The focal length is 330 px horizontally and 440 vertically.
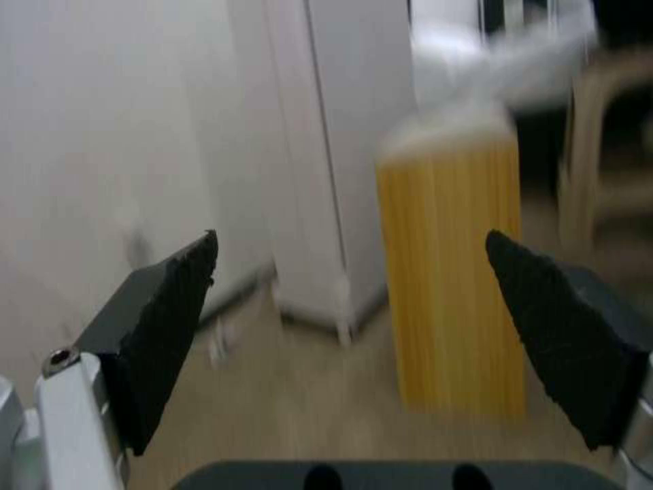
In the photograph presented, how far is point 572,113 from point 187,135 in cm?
138.3

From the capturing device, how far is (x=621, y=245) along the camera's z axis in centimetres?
109.5

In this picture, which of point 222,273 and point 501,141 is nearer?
point 501,141

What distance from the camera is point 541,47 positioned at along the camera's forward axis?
4.693 feet

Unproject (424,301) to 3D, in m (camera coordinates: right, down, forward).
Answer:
(0.193, 0.084, 0.662)

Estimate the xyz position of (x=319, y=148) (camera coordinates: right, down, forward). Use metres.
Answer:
(-0.021, -0.185, 0.838)

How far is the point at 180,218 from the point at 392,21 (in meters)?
0.872

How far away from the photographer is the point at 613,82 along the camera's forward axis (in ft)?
3.370

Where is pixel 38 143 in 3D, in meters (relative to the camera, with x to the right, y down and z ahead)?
(-0.762, -0.202, 0.861)

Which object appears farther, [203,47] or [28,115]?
[203,47]

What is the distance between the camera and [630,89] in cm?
105.5

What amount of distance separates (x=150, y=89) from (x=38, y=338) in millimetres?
634

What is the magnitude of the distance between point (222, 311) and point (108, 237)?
0.460 m

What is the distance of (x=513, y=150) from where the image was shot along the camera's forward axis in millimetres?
537

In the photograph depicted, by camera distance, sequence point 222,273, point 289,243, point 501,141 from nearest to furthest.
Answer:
point 501,141
point 289,243
point 222,273

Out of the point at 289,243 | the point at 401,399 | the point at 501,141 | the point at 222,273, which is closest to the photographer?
the point at 501,141

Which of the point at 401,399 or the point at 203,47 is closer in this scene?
the point at 401,399

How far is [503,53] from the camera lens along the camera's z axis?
1.517 metres

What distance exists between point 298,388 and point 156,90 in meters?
0.858

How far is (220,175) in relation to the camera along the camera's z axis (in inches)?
50.77

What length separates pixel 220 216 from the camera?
51.05 inches

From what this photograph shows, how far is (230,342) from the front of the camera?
112.9cm

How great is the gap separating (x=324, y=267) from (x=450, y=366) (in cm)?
39.9
